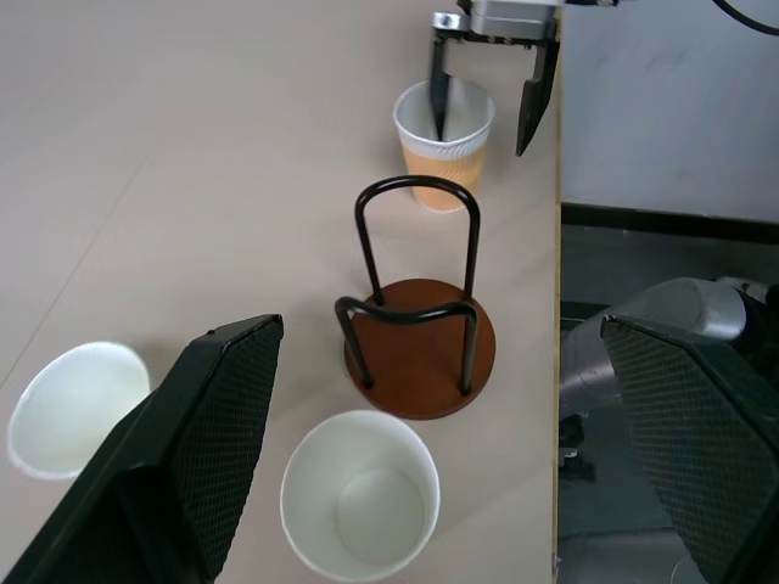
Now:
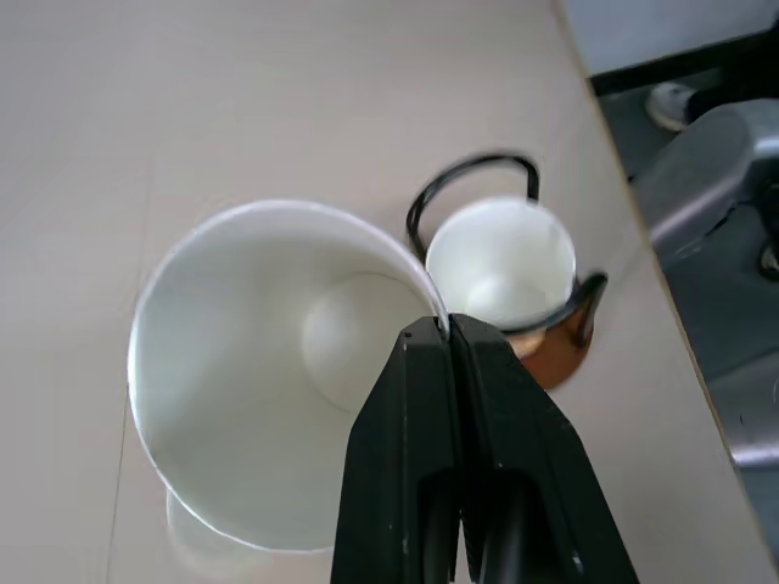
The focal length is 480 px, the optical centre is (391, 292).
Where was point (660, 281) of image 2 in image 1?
[555, 391]
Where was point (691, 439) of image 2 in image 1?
[526, 547]
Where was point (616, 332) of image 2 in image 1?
[498, 422]
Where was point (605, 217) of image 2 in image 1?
[530, 318]
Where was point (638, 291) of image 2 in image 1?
[532, 393]
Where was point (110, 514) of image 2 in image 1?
out of view
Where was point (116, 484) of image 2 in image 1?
out of view
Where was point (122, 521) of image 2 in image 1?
out of view
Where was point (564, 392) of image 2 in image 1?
hidden
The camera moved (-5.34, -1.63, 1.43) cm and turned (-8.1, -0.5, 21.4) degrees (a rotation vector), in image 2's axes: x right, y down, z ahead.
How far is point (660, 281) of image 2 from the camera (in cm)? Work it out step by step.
In image 1: (555, 391)
Lens distortion: small
Without the rotation = (555, 391) rotated by (8.1, 0.5, -21.4) degrees = (570, 257)
Parallax in x = 570 − 660 = -90 px
Pixels from centre = 570 − 391 = 179 px
Depth = (focal length × move right − pixels from centre × move ahead) ÷ parallax = (480 × (-5.34) − 179 × 1.43) ÷ (-90) = (-2563.2 − 255.97) ÷ (-90) = -2819.17 ÷ (-90) = 31.3 cm
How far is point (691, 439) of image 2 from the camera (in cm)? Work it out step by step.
In image 1: (526, 547)
Lens distortion: small
Without the rotation = (526, 547) rotated by (8.1, 0.5, -21.4) degrees = (591, 405)
Parallax in x = 591 − 691 = -100 px
Pixels from centre = 591 − 391 = 200 px
Depth = (focal length × move right − pixels from centre × move ahead) ÷ parallax = (480 × (-5.34) − 200 × 1.43) ÷ (-100) = (-2563.2 − 286) ÷ (-100) = -2849.2 ÷ (-100) = 28.5 cm
